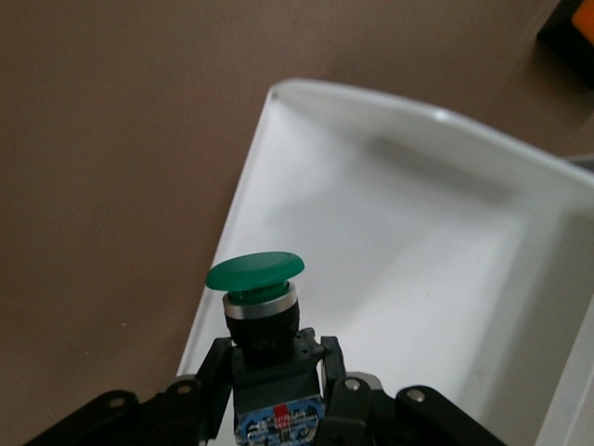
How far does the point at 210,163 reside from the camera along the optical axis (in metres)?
0.272

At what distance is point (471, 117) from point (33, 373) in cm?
40.6

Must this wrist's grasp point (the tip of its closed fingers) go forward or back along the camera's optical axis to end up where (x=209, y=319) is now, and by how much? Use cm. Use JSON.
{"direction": "forward", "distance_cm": 3.8}

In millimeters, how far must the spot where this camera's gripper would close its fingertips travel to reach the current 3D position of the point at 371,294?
83

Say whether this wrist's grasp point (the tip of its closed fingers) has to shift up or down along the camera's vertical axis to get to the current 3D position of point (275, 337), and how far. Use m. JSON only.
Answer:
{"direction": "up", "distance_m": 0.018}

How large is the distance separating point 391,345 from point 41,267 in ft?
0.838

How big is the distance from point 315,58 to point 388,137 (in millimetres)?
108

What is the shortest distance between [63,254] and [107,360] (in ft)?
0.293

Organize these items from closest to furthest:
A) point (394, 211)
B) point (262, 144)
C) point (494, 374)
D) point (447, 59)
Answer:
1. point (262, 144)
2. point (394, 211)
3. point (494, 374)
4. point (447, 59)

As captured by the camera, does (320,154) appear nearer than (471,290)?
Yes

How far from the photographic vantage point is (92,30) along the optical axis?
0.247 metres

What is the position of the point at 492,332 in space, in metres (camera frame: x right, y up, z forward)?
(0.129, -0.072, 0.239)

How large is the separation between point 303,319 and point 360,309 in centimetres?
3.6

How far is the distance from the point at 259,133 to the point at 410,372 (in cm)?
17.8

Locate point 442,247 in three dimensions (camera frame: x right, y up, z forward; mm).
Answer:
(91, -15, 227)

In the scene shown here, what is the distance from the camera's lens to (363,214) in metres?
0.216

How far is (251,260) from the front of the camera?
0.475 ft

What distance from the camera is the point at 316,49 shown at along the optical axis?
27.5 centimetres

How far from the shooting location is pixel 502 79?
302 millimetres

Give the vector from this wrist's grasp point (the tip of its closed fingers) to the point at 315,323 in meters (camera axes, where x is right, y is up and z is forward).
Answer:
(0.020, 0.000, 0.054)

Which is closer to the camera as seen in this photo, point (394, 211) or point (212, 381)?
point (212, 381)

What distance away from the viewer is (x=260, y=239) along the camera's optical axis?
0.205 meters

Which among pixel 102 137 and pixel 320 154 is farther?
pixel 102 137

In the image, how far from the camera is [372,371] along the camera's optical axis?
0.228 metres

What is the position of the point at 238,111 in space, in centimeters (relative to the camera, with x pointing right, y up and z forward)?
(-4.5, 8.6, 27.1)

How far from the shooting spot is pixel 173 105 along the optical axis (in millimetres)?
262

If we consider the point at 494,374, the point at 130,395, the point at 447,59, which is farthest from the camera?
the point at 447,59
